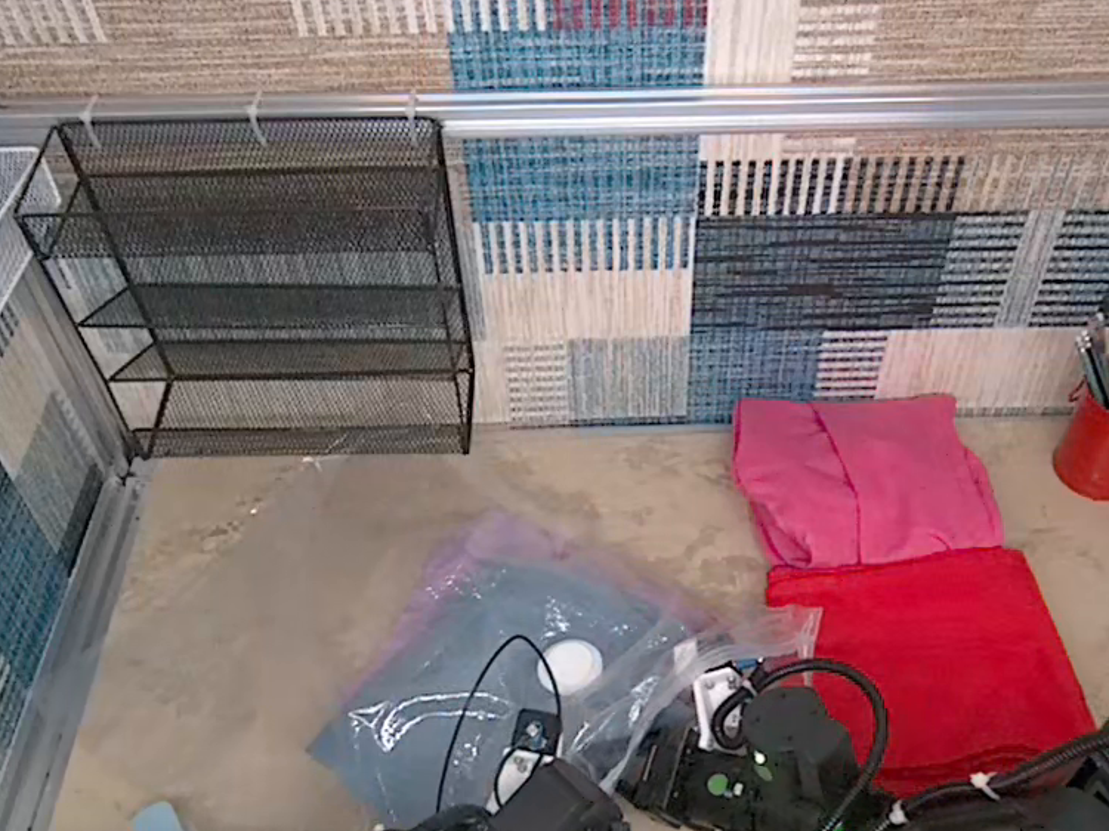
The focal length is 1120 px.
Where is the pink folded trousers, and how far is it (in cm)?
(836, 479), 110.6 cm
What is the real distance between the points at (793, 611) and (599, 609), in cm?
17.2
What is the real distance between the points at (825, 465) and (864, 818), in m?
0.45
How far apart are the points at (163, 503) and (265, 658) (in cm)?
25.7
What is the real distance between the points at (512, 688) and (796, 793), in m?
0.28
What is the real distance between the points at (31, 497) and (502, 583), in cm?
49.5
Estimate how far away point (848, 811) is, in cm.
75.0
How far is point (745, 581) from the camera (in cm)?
109.7
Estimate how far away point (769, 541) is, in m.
1.10
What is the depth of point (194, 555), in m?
1.14
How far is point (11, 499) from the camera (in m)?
1.06
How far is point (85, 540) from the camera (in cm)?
120.5
